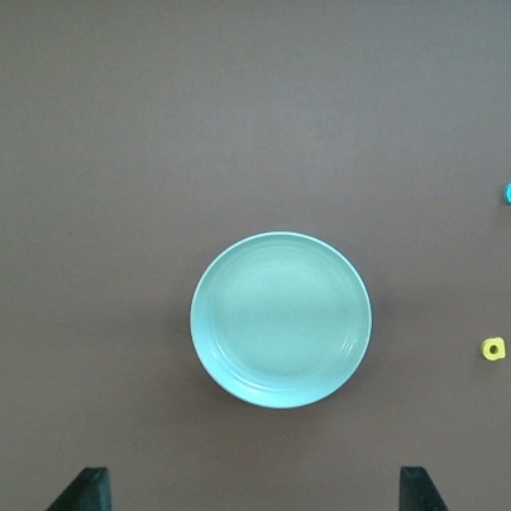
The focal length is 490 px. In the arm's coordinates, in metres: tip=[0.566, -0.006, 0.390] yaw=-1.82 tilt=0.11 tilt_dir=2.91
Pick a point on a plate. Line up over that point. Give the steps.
Plate: pixel (281, 305)
Spot straight below the gripper: (277, 280)
Error right in the picture ≈ 0.004 m
Error up in the picture ≈ -0.028 m
Picture right, in the arm's axes = (cos(yaw), sin(yaw)) = (cos(-1.82), sin(-1.82)) = (-0.247, -0.969)
Picture up, in the arm's axes = (-sin(yaw), cos(yaw)) = (0.969, -0.247)
Move = error right · picture right + error up · picture up = 0.004 · (-0.247, -0.969) + (-0.028) · (0.969, -0.247) = (-0.028, 0.003) m
Goal = tip + move = (0.566, -0.006) + (-0.028, 0.003) = (0.538, -0.003) m
Length of the move = √((-0.028)² + 0.003²) = 0.028 m
Lined up already (within 0.02 m)? 0.028 ≥ 0.02, so no
